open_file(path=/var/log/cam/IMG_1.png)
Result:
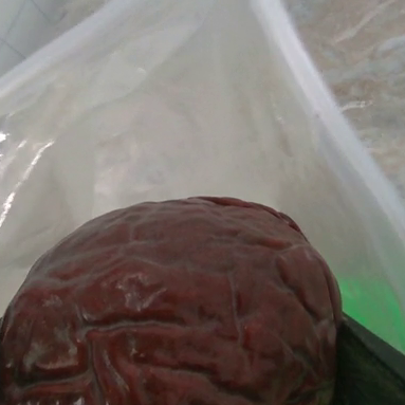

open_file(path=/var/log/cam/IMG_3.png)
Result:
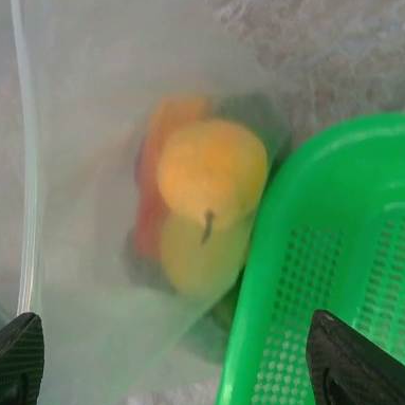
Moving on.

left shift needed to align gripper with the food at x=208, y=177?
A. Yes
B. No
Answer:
B
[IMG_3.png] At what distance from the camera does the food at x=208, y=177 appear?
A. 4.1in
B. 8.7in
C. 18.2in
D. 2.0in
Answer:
B
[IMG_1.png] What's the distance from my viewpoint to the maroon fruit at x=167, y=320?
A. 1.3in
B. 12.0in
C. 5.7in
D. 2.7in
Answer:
D
